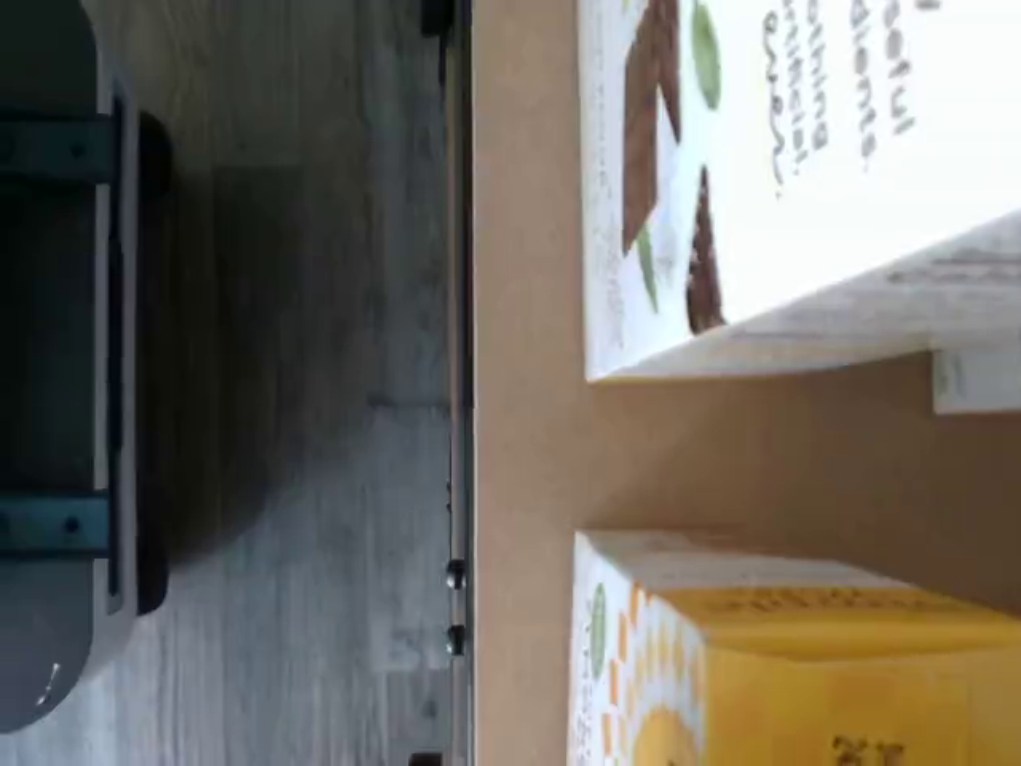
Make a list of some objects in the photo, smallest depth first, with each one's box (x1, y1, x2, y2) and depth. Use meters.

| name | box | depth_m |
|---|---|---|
| white cardboard box | [579, 0, 1021, 380] | 0.105 |
| yellow and white box | [568, 531, 1021, 766] | 0.129 |
| white cardboard box | [933, 334, 1021, 415] | 0.241 |

